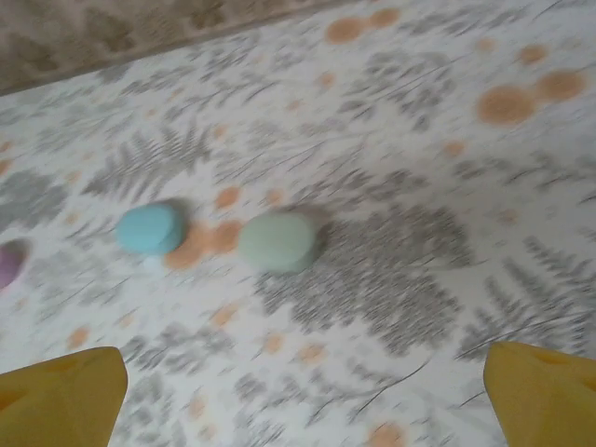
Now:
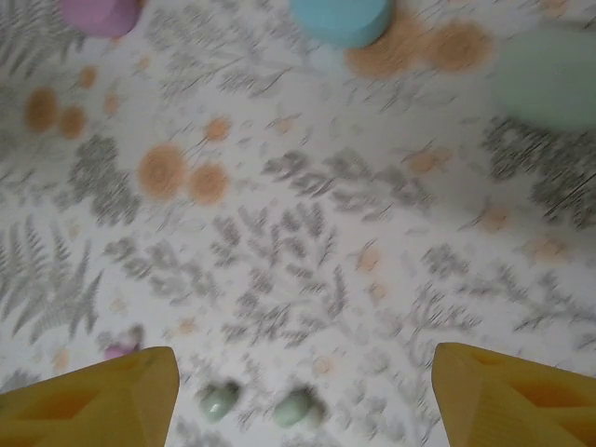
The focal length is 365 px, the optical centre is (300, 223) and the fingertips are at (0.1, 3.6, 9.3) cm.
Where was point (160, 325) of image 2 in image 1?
out of view
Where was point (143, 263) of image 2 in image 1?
out of view
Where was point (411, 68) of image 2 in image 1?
[203, 256]
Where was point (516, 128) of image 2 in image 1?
[272, 276]
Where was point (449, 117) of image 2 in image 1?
[230, 281]
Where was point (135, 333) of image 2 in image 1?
out of view
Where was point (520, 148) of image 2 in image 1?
[277, 288]
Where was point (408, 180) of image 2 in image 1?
[215, 332]
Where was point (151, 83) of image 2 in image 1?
[25, 316]
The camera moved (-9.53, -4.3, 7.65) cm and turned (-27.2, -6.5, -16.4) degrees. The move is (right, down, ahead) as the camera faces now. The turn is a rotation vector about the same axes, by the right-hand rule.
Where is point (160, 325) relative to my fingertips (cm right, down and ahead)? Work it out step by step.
Match in image 1: out of view, so can't triangulate
Depth ≈ 25.3 cm
Right of the camera = (x - centre x) × depth / focal length = (160 - 300) × 25.3 / 365 = -9.7 cm
Down from the camera = (y - centre y) × depth / focal length = (325 - 223) × 25.3 / 365 = 7.1 cm
From the fingertips = (right, down, depth) - fingertips = (-9.7, 7.1, 25.3) - (0.1, 3.6, 9.3) = (-9.8, 3.5, 16.0) cm
Is that point where the fingertips would close? no
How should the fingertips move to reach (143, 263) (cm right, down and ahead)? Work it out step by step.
Match in image 1: out of view, so can't triangulate
Depth ≈ 26.2 cm
Right of the camera = (x - centre x) × depth / focal length = (143 - 300) × 26.2 / 365 = -11.3 cm
Down from the camera = (y - centre y) × depth / focal length = (263 - 223) × 26.2 / 365 = 2.9 cm
From the fingertips = (right, down, depth) - fingertips = (-11.3, 2.9, 26.2) - (0.1, 3.6, 9.3) = (-11.4, -0.7, 16.9) cm
Is that point where the fingertips would close? no
